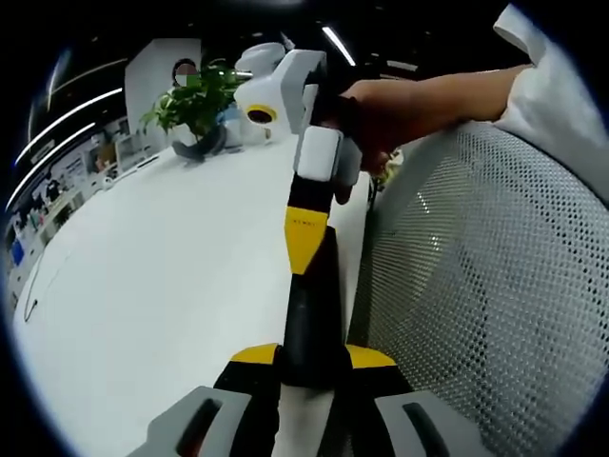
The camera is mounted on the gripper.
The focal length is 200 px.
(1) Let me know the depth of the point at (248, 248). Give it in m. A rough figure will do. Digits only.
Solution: 0.20
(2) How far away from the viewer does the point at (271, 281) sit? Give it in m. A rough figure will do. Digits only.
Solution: 0.17
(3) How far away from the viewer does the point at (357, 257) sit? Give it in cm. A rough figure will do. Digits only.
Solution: 19
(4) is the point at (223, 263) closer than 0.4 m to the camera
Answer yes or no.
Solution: Yes
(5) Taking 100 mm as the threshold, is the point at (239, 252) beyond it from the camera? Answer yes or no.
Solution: Yes
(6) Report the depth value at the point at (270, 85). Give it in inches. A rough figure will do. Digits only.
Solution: 5
